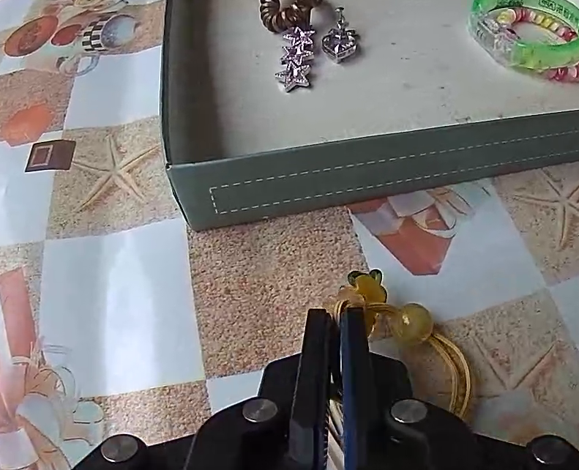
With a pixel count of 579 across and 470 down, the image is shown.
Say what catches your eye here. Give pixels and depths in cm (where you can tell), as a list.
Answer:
- pink bead bracelet (571, 70)
- green bangle (531, 26)
- star hair clip (296, 63): 21.2 cm
- grey-green jewelry tray (406, 173): 16.5 cm
- yellow beaded hair tie (406, 326)
- heart pendant (340, 45): 22.2 cm

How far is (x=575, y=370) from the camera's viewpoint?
131 mm

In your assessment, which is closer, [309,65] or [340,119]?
[340,119]

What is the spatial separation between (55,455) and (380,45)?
0.243m

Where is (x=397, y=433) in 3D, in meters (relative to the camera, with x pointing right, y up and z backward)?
(0.019, -0.037, -0.076)

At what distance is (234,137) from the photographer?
0.197 m

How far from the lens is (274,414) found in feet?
0.270

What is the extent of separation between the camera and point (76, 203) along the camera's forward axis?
18.1 centimetres

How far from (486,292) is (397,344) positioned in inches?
1.55

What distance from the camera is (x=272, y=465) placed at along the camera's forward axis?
0.244ft

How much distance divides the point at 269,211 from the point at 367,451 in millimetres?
107

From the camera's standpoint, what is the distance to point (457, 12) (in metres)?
0.251

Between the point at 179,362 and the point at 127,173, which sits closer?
the point at 179,362

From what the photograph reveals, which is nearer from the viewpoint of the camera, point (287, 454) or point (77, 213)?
point (287, 454)

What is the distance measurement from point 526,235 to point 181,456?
0.491ft

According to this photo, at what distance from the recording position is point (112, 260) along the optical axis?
16.6 centimetres

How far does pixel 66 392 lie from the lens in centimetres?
13.7

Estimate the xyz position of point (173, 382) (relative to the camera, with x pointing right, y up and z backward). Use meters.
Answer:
(-0.039, -0.048, -0.140)
